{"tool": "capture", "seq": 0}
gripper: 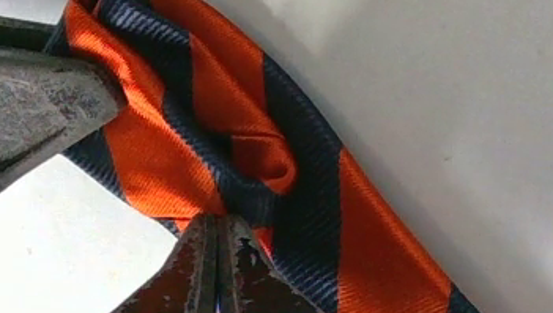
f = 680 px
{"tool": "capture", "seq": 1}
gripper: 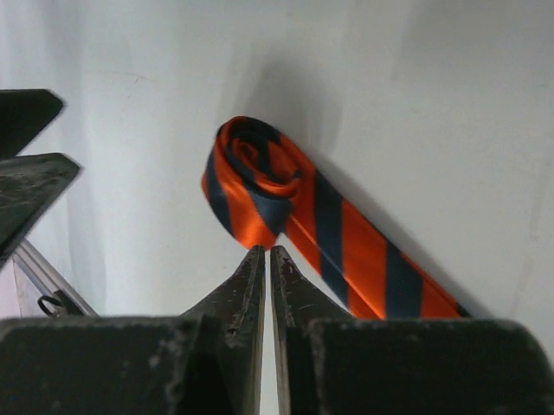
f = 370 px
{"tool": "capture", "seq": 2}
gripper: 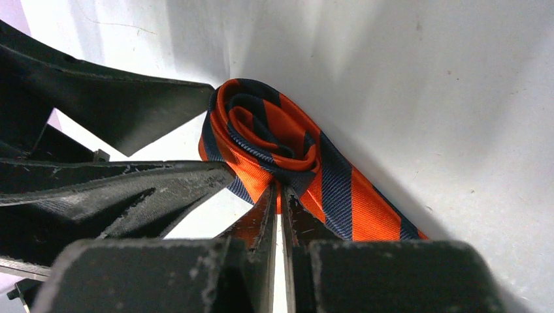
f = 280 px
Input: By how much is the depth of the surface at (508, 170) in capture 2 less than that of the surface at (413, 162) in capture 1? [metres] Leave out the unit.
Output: 0.080
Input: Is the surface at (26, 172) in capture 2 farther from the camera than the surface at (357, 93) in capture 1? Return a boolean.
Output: false
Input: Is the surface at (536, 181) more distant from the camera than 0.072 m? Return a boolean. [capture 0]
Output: true
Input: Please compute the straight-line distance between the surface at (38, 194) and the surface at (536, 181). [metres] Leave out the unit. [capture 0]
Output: 0.150
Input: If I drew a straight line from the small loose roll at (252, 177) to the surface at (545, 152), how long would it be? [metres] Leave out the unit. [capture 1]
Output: 0.127
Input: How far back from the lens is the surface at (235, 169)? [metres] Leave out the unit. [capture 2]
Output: 0.137
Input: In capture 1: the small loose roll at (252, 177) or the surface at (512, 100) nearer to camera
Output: surface at (512, 100)
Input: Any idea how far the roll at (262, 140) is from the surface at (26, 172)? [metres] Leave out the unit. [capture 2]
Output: 0.091
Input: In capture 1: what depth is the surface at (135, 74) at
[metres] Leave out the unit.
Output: 0.310
